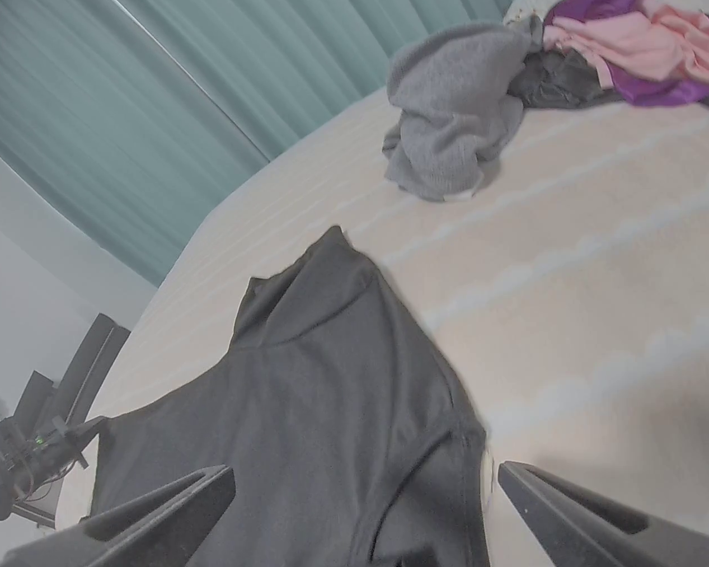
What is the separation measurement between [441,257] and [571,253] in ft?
0.29

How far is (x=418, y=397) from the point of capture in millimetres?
141

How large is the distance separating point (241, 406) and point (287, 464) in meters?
0.09

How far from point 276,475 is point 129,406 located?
47.7 cm

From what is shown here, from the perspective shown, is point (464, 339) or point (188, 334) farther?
point (188, 334)

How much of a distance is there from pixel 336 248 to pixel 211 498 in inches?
8.78

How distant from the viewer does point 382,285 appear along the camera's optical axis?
0.21 meters

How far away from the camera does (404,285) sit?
0.21m

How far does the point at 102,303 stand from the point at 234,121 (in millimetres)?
1839

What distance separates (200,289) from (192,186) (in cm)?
143.1

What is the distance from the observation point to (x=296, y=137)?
142.1cm

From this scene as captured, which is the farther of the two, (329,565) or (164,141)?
(164,141)

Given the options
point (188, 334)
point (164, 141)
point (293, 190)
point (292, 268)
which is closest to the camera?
point (292, 268)

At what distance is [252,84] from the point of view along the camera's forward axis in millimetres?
1240

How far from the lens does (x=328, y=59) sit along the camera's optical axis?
1151 millimetres

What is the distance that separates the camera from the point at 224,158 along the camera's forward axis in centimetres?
151.4

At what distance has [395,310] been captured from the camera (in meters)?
0.18

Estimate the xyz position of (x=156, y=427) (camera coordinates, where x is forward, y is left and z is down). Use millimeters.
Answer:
(300, 259, 177)

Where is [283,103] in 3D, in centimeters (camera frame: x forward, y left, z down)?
(130.4, 33.9, -88.0)

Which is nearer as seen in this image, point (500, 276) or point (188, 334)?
point (500, 276)

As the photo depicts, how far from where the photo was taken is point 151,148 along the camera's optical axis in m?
1.47

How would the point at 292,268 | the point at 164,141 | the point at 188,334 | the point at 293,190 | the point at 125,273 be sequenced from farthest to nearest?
the point at 125,273 → the point at 164,141 → the point at 293,190 → the point at 188,334 → the point at 292,268

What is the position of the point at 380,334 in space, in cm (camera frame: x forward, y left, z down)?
(18.5, -1.7, 3.3)
